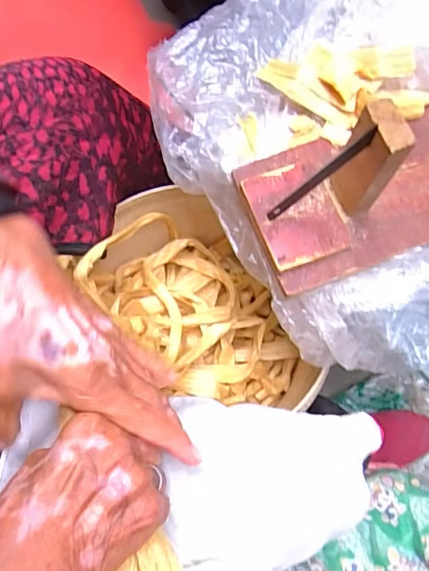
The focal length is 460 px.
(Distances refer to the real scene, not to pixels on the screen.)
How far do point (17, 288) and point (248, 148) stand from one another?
0.767 feet

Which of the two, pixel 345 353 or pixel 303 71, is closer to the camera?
pixel 345 353

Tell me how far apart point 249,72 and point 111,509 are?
370 mm

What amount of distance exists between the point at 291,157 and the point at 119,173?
0.178 meters

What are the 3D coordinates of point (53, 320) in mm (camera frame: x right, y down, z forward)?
(-90, 20, 259)

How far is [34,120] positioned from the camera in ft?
1.333

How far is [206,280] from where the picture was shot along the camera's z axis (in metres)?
0.612

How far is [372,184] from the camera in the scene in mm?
330

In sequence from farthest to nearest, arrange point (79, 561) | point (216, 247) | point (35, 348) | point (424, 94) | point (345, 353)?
point (216, 247), point (424, 94), point (345, 353), point (35, 348), point (79, 561)

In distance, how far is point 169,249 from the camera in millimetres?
597

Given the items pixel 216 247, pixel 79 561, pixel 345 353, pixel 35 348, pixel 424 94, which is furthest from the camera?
pixel 216 247

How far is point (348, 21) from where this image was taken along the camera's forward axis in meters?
0.414

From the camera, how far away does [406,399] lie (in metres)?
0.754

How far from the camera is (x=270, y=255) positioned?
1.179ft

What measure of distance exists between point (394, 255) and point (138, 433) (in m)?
0.242

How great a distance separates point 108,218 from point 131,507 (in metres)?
0.300

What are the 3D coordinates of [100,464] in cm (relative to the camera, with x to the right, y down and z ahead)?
(-6.1, 9.6, 24.2)

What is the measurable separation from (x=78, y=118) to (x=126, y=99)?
0.259 feet

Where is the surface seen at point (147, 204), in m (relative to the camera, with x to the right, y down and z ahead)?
(-0.077, -0.093, 0.539)

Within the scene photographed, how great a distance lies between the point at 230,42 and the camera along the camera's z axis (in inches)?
16.69

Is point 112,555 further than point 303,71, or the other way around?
point 303,71

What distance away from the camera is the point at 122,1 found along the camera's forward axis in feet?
3.249

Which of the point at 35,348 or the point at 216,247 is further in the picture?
the point at 216,247
